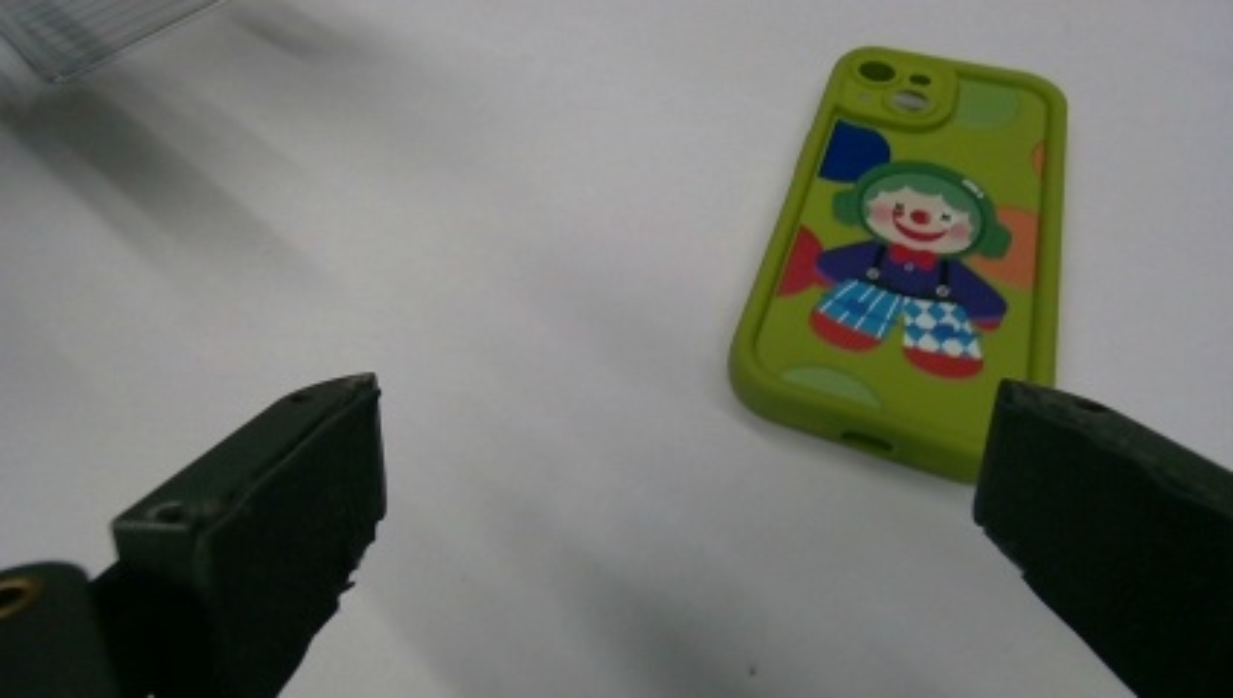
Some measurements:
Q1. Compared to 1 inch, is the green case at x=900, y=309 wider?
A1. Yes.

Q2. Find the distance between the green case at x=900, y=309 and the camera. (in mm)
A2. Approximately 166 millimeters.

